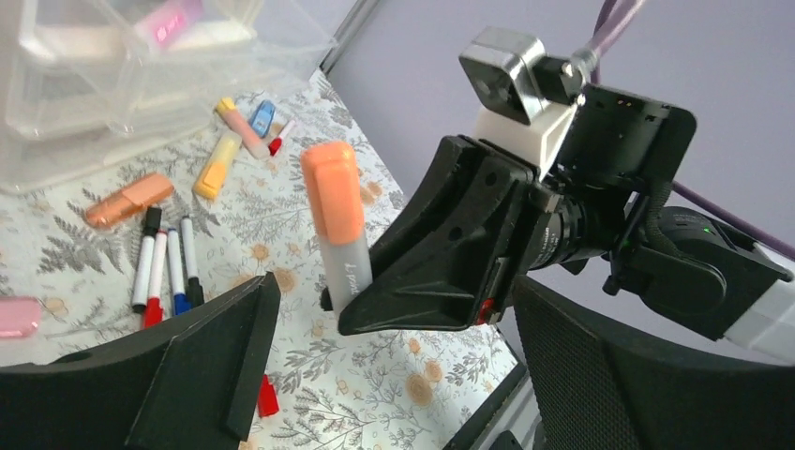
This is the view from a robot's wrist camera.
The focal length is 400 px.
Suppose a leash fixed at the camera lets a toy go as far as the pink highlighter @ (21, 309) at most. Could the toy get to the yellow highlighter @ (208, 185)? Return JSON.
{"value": "no"}
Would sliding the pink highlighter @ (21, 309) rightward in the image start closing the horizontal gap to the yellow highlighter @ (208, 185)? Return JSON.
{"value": "yes"}
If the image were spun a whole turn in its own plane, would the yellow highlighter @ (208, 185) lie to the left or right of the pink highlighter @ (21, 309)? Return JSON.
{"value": "right"}
